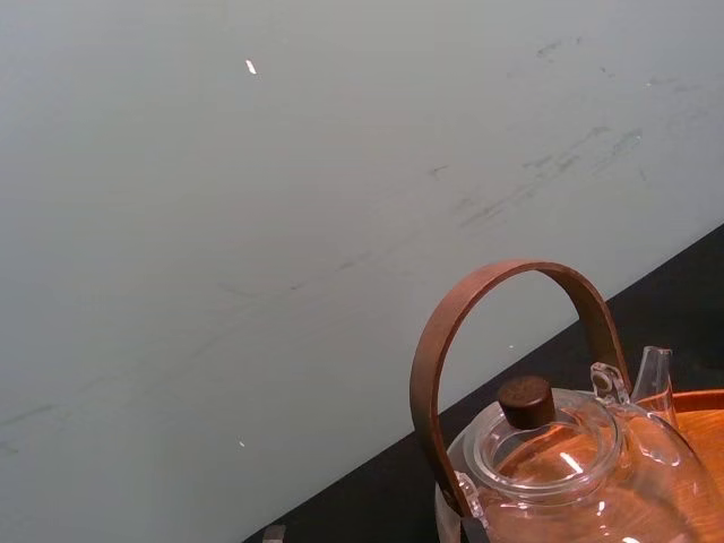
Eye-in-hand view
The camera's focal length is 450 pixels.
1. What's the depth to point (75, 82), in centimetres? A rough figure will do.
34 cm.
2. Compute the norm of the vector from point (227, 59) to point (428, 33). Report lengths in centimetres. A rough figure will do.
18 cm.
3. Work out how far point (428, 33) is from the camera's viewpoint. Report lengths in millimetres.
400 mm.
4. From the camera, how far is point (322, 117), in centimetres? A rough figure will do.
39 cm.
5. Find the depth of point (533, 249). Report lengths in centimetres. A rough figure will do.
47 cm.
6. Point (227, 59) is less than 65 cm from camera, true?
Yes.
